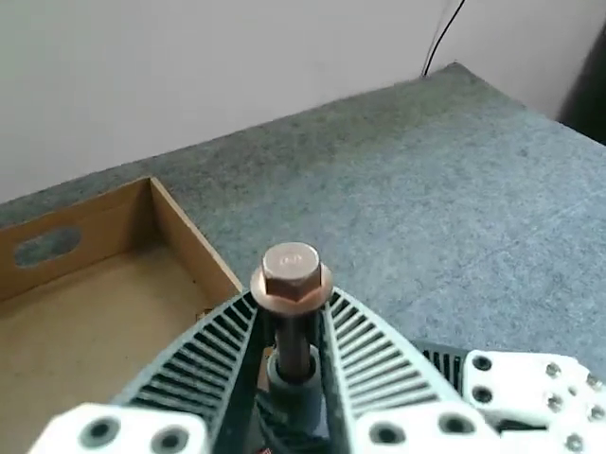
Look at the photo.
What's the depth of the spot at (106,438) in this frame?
6.7 cm
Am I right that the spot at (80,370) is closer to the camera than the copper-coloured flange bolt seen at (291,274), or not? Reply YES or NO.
NO
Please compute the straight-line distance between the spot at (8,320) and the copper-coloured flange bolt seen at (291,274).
31.8 cm
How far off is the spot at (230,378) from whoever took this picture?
9.0 cm
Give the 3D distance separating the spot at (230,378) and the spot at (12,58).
37.8 cm
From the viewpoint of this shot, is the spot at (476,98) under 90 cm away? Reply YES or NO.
YES
